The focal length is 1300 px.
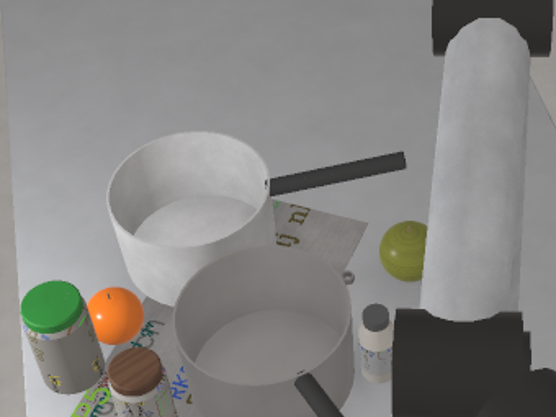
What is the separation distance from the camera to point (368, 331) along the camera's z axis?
144.8cm

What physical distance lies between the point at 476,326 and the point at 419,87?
899mm

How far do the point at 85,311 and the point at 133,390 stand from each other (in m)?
0.15

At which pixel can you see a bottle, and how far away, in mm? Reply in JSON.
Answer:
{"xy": [376, 344], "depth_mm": 1451}

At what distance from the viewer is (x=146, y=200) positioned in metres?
1.70

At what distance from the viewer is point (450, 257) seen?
1016 millimetres

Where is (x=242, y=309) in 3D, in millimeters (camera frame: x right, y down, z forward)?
(-42, 123, 1580)

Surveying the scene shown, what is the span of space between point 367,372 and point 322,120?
1.493 feet

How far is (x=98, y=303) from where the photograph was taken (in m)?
1.55

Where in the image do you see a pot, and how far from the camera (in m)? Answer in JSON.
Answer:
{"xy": [269, 340], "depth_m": 1.557}

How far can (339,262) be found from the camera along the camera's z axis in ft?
5.37

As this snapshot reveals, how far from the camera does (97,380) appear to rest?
1537 mm

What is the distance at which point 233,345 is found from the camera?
61.31 inches

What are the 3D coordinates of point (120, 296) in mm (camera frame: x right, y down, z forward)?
(-186, 104, 1550)

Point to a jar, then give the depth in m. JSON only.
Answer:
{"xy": [144, 404], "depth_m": 1.377}

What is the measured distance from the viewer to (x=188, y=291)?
58.66 inches
